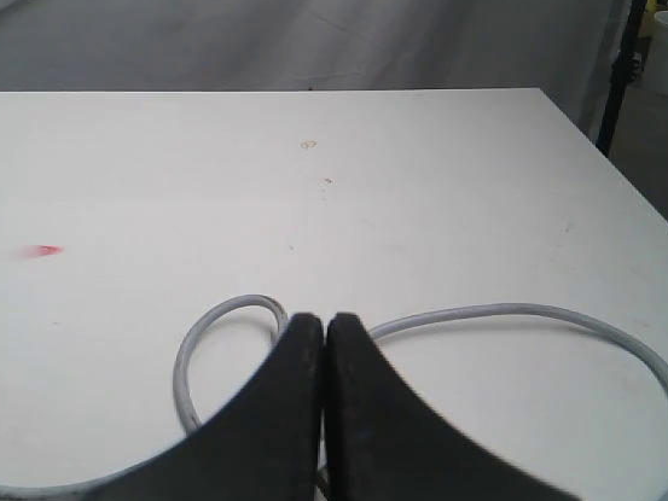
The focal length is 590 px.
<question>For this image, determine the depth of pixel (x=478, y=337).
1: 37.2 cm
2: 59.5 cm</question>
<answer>1</answer>
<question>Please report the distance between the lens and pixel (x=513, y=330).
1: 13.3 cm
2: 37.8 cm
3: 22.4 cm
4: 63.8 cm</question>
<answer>2</answer>
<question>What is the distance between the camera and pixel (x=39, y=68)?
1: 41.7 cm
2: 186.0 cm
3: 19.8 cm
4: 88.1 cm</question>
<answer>4</answer>
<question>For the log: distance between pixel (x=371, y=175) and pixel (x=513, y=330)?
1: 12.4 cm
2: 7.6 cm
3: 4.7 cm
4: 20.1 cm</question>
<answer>4</answer>
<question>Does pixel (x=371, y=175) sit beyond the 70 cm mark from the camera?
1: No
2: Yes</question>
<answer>1</answer>
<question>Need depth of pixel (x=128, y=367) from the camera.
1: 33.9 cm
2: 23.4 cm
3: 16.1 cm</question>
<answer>1</answer>
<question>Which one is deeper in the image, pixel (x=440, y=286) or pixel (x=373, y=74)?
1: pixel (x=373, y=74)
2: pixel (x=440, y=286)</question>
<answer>1</answer>
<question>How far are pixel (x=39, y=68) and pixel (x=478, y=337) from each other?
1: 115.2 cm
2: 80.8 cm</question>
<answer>2</answer>
